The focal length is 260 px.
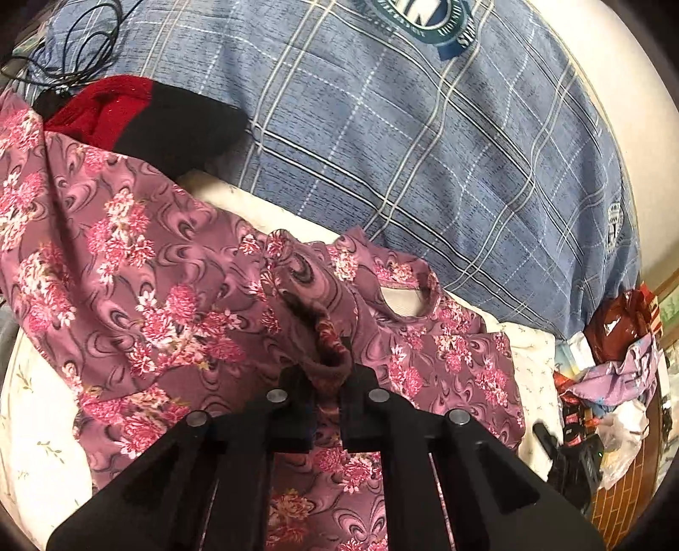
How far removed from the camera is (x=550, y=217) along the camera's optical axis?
25.5 cm

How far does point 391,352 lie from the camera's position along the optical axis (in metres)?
0.224

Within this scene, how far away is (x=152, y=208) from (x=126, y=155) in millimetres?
52

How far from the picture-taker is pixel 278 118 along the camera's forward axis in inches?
7.70

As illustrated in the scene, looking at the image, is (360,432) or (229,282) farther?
(229,282)

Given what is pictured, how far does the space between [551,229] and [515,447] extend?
0.315 metres

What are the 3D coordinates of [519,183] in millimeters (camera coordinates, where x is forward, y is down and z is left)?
(238, -114, -224)

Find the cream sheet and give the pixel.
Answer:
(38, 428)

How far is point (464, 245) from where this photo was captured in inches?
11.47

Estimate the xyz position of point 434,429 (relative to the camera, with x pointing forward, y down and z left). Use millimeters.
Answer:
(69, 48, -33)

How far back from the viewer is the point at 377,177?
23.1 cm

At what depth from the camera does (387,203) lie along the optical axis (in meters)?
0.250

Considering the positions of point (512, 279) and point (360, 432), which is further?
point (512, 279)

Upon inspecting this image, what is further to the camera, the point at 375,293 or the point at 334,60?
the point at 375,293

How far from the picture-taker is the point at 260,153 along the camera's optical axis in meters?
0.216

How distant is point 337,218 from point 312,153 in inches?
2.88

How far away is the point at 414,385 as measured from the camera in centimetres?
22.2

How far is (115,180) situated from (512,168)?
37.9cm
